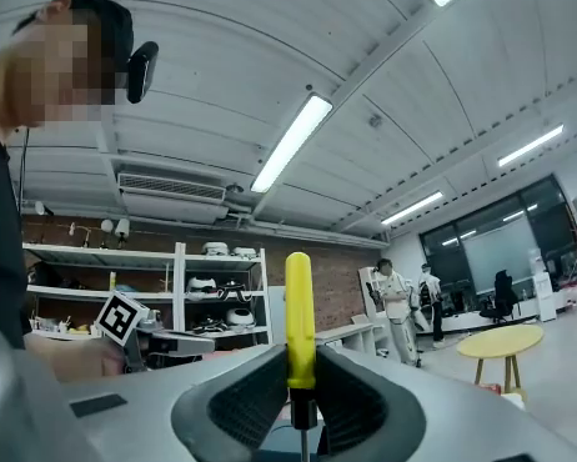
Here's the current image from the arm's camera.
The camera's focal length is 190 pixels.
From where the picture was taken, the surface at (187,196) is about 223.4 cm away.
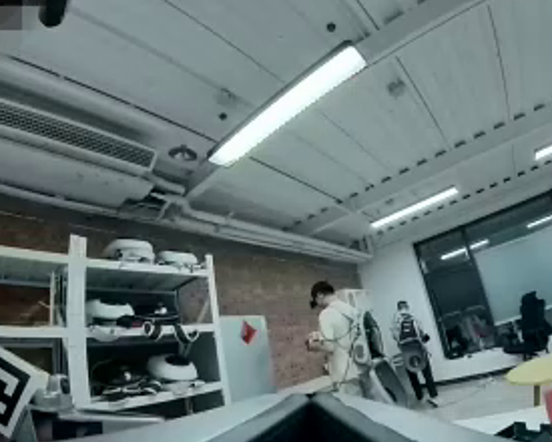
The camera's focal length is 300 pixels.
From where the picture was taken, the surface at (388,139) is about 291.1 cm away.
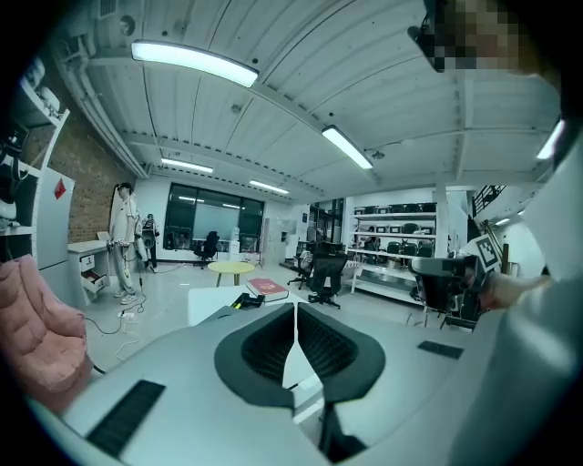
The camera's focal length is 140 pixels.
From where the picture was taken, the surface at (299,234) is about 599.1 cm away.
